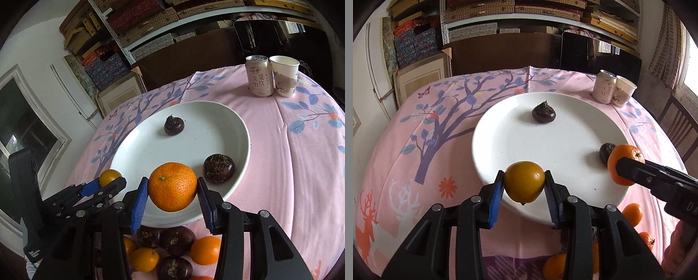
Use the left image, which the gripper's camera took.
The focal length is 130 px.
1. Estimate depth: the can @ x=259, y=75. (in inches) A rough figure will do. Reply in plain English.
The camera is separated from the can @ x=259, y=75 by 8 inches.
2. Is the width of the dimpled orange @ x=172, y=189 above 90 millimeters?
no
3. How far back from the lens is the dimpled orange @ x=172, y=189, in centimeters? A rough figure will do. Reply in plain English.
From the lens, the dimpled orange @ x=172, y=189 is about 10 centimeters away.
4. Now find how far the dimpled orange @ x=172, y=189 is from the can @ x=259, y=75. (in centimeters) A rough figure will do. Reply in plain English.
Measured in 3D, the distance from the can @ x=259, y=75 to the dimpled orange @ x=172, y=189 is 28 centimeters.
